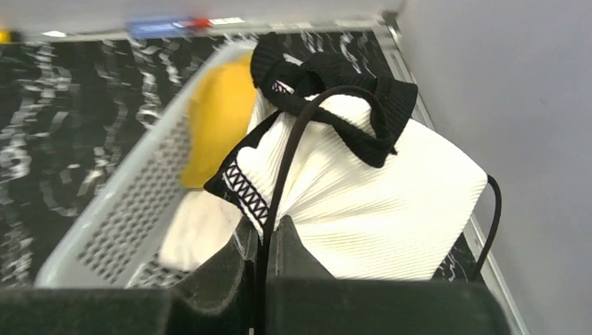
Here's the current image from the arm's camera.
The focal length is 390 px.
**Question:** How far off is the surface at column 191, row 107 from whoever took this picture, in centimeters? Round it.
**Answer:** 40 centimeters.

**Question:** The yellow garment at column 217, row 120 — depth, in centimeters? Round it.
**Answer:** 41 centimeters.

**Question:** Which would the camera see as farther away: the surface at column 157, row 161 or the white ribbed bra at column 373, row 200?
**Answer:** The surface at column 157, row 161.

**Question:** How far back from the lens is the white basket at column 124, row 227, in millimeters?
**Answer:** 368 millimeters.

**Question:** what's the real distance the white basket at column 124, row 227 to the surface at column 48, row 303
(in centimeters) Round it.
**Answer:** 37 centimeters.

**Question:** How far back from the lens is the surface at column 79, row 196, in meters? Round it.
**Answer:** 0.43 meters.

